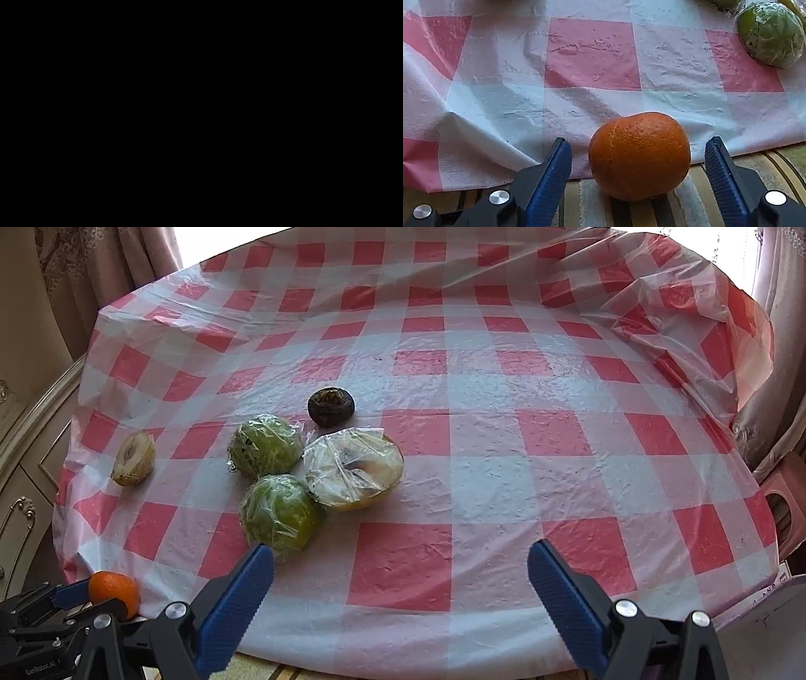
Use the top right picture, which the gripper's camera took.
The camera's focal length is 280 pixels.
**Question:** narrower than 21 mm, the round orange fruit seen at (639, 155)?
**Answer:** no

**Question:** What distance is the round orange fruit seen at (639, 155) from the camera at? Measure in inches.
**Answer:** 4.1 in

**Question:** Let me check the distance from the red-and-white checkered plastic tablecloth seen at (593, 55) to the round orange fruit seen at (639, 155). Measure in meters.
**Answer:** 0.086 m

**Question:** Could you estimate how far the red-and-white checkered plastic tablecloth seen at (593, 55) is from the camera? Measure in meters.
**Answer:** 0.172 m

